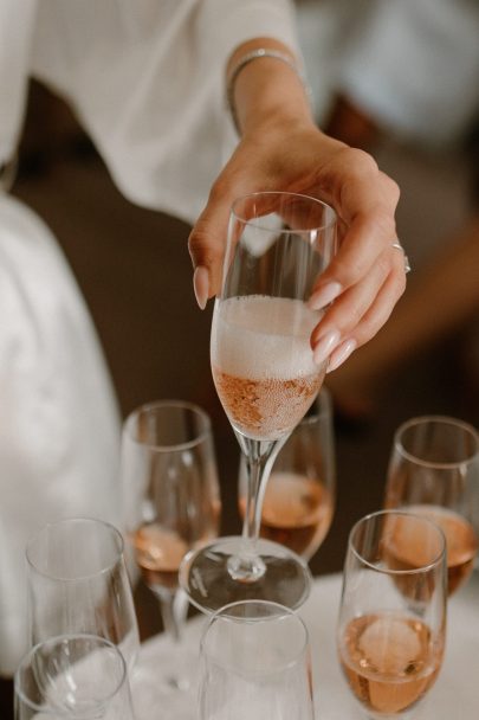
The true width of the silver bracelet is 5.1 centimetres.
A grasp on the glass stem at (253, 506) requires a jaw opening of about 0.8 centimetres.
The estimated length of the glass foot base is 7.1 centimetres.
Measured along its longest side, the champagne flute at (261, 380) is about 20.0 centimetres.
